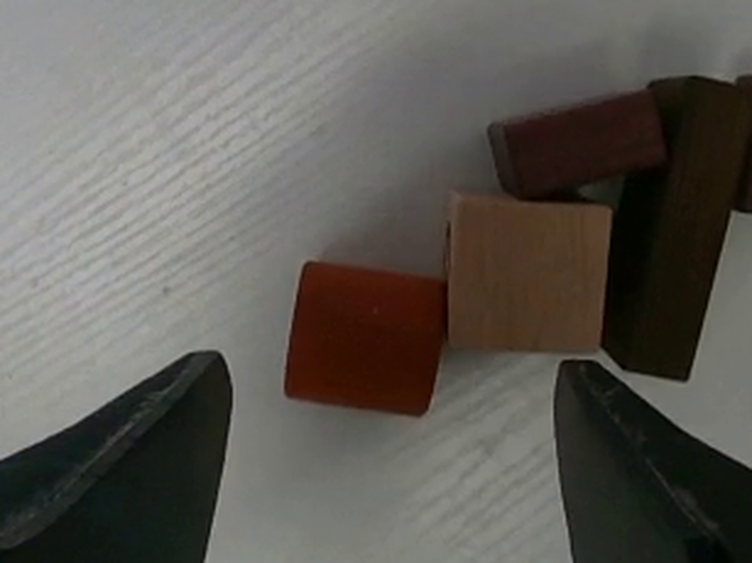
**Question:** If I tell you to grab whichever is farther right in the image, which do you take, the purple-brown cube at [559, 152] or the reddish-brown block at [368, 331]?
**Answer:** the purple-brown cube

**Question:** Would shifting the purple-brown cube at [559, 152] a little to the left in the picture bring it closer to the reddish-brown block at [368, 331] there?
**Answer:** yes

